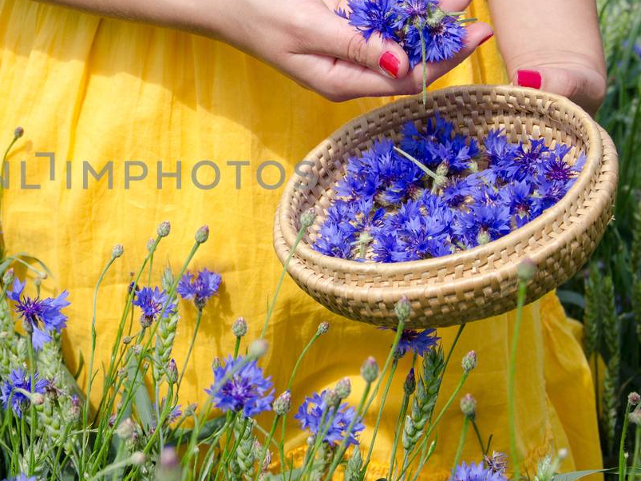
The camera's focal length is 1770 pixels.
Input: how big is the wicker basket lengthwise
Measure in centimeters. Answer in JSON.
Output: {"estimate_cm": 20.7}
Input: What depth does the camera see the basket filled with flowers at pixel column 445, row 189 at in centimeters? Answer in JSON.
Output: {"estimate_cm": 120.0}
Input: what is distance of the bunch of blue flowers at pixel column 441, row 193 to the camera
Measure in centimeters. Answer in JSON.
Output: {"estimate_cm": 119.0}
